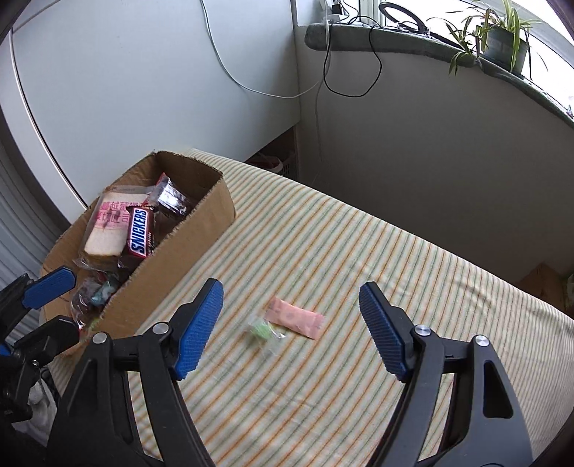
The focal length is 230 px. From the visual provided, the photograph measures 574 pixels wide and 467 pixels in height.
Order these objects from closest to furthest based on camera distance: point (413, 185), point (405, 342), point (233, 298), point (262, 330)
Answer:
point (405, 342) → point (262, 330) → point (233, 298) → point (413, 185)

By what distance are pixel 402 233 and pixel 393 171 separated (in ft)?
1.364

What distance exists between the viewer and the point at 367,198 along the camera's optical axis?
0.689 metres

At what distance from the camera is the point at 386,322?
0.250ft

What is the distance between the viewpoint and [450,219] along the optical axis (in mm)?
530

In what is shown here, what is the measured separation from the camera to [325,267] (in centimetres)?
21.2

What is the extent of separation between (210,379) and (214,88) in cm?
46.9

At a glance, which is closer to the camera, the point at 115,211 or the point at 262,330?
the point at 262,330

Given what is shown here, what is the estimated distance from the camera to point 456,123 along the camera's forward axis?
0.360 metres

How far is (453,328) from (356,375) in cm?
10.2

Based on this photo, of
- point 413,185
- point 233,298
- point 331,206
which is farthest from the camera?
point 413,185

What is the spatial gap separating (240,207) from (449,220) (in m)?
0.584

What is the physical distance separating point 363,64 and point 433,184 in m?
0.355

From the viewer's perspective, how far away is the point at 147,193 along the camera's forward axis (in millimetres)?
232

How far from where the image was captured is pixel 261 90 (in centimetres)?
47.0

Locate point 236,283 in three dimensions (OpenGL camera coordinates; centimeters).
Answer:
(-4.8, -4.8, -21.0)

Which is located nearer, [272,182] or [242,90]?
[272,182]

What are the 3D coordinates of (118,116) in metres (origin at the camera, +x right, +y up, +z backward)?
(-0.265, 0.178, -0.247)

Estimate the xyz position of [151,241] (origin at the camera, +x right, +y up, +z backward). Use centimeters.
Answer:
(-12.4, -0.9, -18.1)

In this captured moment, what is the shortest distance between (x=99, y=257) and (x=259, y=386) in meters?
0.193

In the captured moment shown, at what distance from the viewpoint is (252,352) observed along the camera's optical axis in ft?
0.559

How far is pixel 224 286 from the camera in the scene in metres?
0.209

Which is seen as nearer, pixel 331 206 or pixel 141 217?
pixel 141 217
